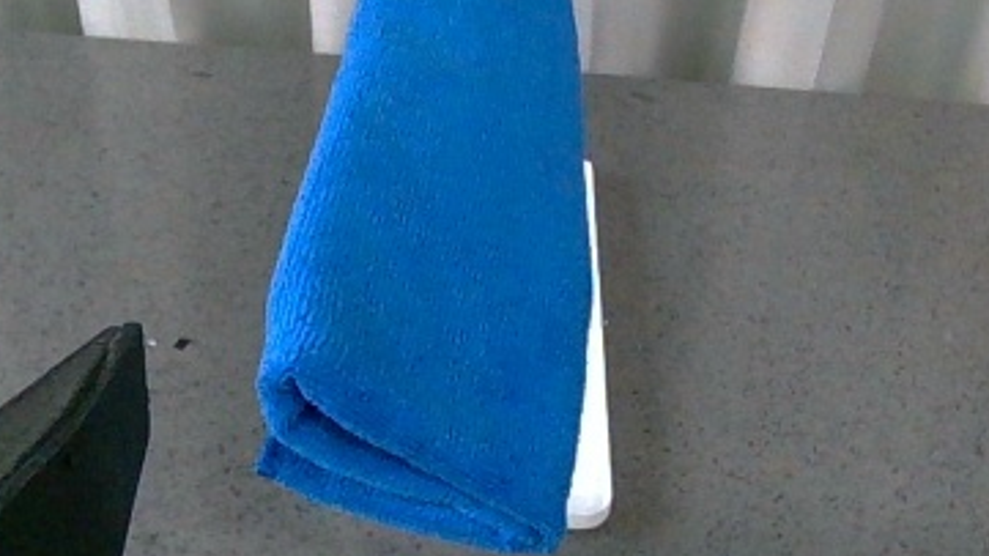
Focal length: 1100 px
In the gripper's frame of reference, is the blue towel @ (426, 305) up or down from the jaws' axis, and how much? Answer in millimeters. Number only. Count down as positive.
124
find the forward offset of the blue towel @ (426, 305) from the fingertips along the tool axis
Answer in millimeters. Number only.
166
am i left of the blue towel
No
